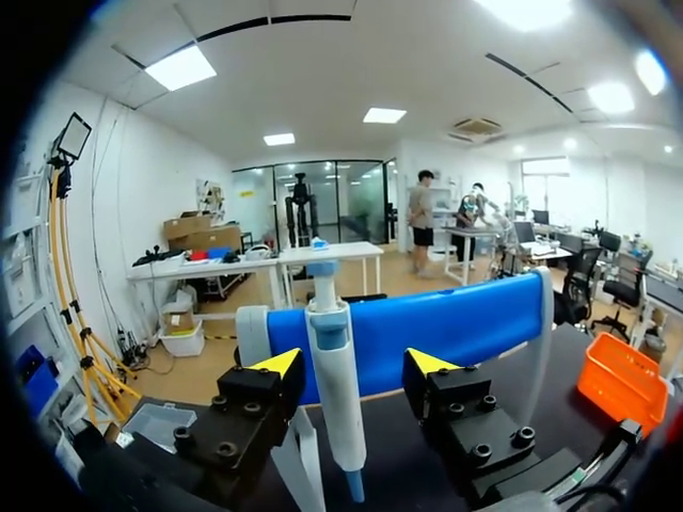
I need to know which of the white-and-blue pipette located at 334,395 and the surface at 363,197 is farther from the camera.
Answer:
the surface at 363,197
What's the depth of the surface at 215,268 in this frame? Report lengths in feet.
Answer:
roughly 4.8 ft
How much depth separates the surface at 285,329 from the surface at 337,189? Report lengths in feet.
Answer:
roughly 17.9 ft
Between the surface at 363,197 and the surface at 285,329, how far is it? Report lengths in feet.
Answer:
roughly 19.4 ft
